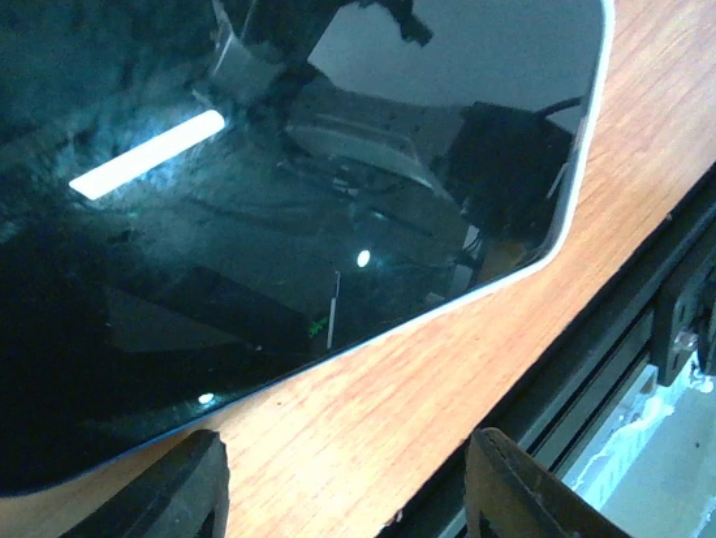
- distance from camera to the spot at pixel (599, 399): 24.3 cm
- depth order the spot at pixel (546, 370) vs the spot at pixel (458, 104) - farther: the spot at pixel (546, 370)
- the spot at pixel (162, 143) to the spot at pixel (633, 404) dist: 28.0 cm
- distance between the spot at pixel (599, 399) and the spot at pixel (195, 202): 22.6 cm
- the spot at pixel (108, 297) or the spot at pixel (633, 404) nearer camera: the spot at pixel (108, 297)
